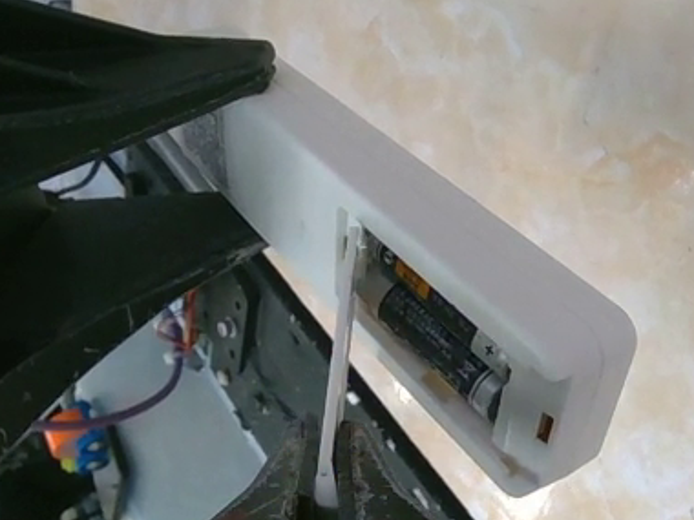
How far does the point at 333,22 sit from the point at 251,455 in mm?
299

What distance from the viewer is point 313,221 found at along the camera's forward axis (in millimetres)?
178

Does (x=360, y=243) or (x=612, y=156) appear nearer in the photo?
(x=360, y=243)

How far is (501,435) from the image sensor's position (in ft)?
0.459

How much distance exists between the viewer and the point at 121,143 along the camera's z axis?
0.173 metres

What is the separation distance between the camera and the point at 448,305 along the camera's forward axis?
14.4 centimetres

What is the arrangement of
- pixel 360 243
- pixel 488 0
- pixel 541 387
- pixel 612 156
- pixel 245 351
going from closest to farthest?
pixel 541 387 < pixel 360 243 < pixel 612 156 < pixel 488 0 < pixel 245 351

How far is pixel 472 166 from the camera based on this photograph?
29.1 cm

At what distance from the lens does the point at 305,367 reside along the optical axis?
0.433m

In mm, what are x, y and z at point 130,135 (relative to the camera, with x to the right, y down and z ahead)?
(-47, -26, 173)

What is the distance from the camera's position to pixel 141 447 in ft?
2.514

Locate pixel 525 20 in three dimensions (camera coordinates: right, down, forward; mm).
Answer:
(57, -76, 257)

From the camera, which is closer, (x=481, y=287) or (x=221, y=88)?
(x=481, y=287)

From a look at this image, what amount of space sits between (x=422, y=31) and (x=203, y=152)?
125 millimetres

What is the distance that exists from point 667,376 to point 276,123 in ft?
0.463

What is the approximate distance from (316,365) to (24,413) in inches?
9.59

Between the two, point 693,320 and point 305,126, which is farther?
point 693,320

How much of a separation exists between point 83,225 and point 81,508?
3304 mm

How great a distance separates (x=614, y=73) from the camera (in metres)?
0.232

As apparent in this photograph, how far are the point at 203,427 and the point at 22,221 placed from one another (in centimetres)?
40.8

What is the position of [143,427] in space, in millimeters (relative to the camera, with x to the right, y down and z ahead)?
(-194, 160, 742)

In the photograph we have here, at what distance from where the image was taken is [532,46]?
25.6 cm

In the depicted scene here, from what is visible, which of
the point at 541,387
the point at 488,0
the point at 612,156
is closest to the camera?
the point at 541,387
